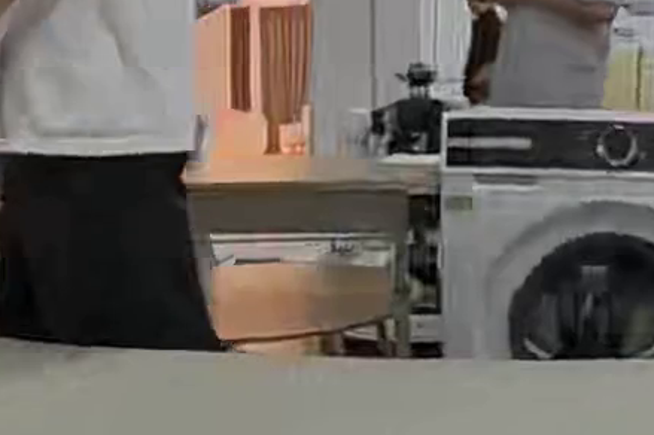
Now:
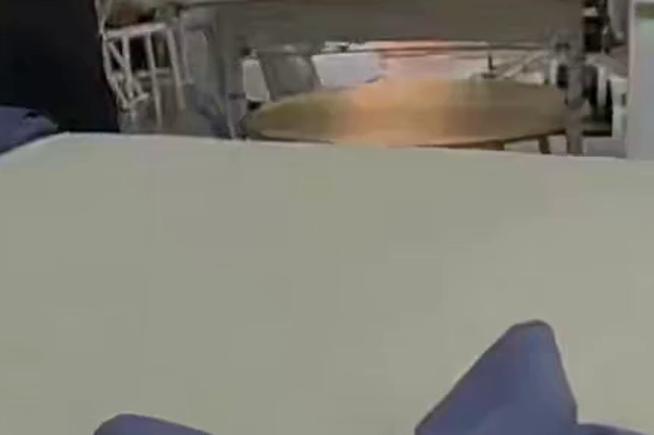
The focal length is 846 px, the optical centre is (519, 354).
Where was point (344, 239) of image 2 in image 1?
out of view
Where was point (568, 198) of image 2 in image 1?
[351, 407]
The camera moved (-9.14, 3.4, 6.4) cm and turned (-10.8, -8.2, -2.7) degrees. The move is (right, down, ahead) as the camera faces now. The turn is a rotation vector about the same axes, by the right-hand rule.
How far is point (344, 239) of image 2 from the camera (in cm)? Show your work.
In image 1: out of view, so can't triangulate
Depth ≈ 67.1 cm
